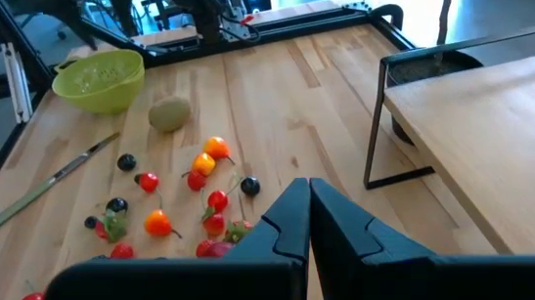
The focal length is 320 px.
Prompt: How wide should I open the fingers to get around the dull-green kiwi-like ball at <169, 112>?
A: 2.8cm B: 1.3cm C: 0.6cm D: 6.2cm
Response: D

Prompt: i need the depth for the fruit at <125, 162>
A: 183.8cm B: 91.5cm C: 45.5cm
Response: C

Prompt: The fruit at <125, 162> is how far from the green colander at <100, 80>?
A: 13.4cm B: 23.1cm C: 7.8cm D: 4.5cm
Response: B

